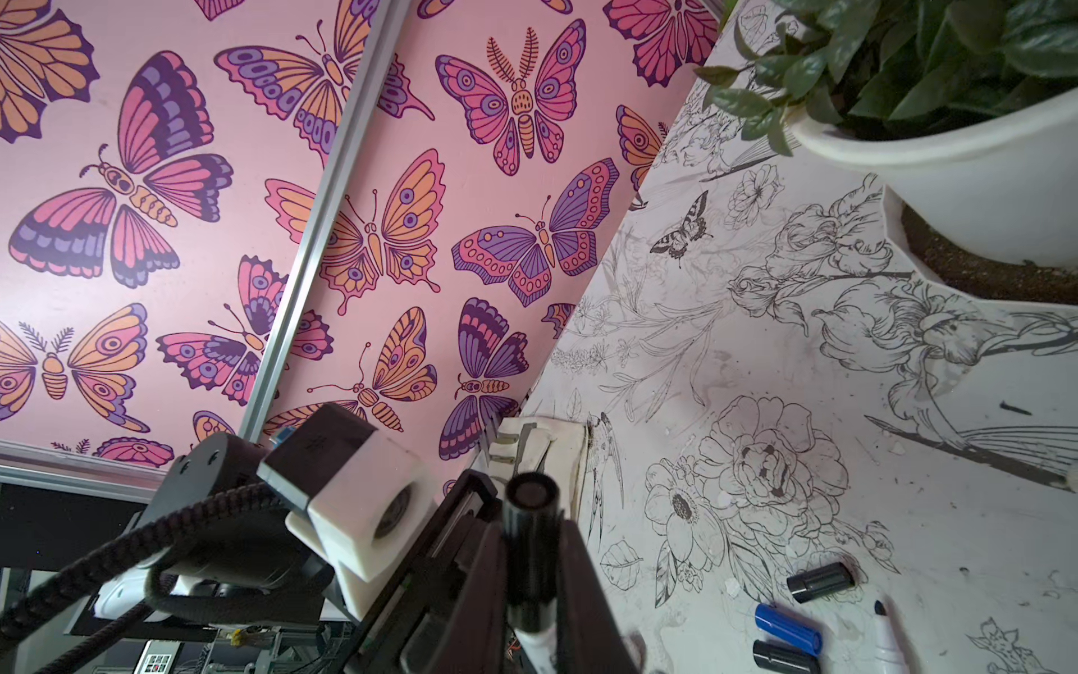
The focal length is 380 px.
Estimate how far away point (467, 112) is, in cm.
53.2
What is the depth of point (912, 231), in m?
0.249
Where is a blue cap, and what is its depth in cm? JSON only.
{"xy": [780, 625], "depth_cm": 24.2}
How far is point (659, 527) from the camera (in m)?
0.353
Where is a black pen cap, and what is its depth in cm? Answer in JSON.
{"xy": [529, 511], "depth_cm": 7.7}
